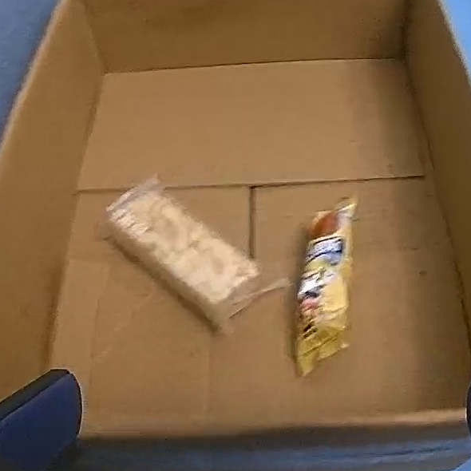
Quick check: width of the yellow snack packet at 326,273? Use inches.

1.2 inches or so.

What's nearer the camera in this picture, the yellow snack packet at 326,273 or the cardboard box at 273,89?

the yellow snack packet

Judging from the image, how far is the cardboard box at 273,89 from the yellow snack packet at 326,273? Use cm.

Just about 19.3 centimeters.

